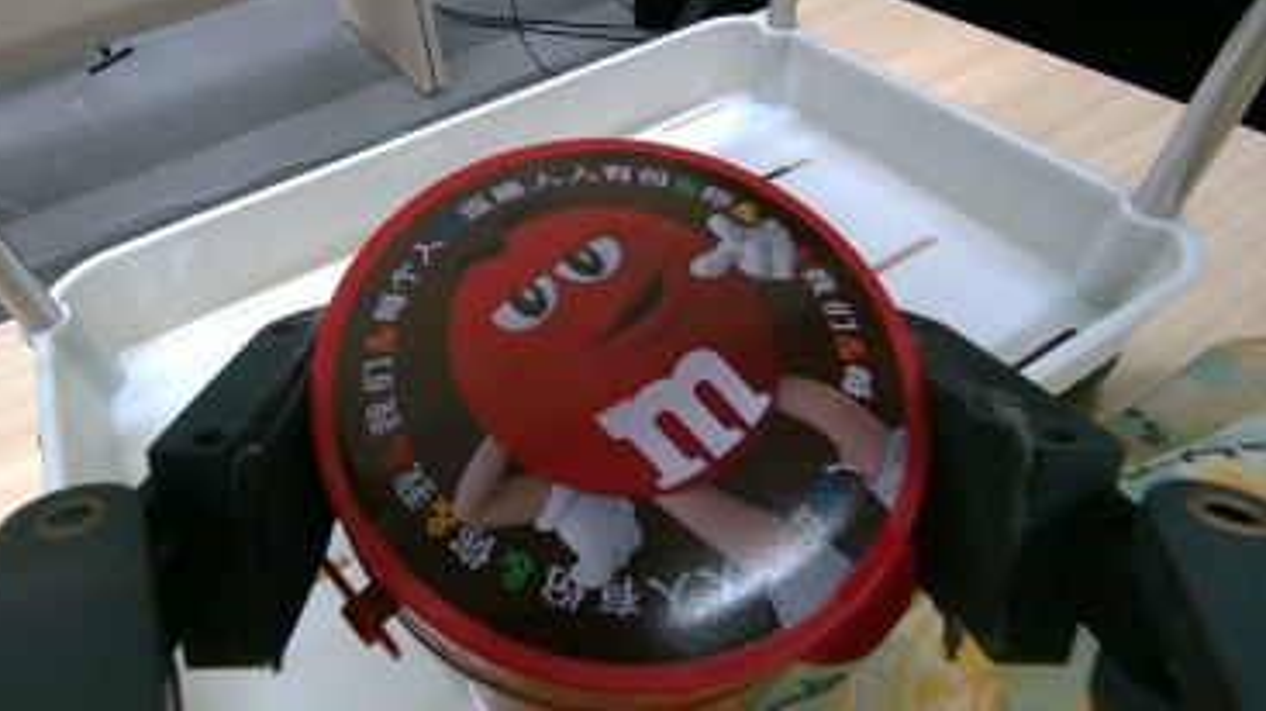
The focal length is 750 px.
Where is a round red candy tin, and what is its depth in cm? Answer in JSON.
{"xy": [622, 443], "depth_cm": 7.3}
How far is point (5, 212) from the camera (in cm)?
154.9
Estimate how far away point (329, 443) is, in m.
0.074
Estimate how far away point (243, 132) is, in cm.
171.2
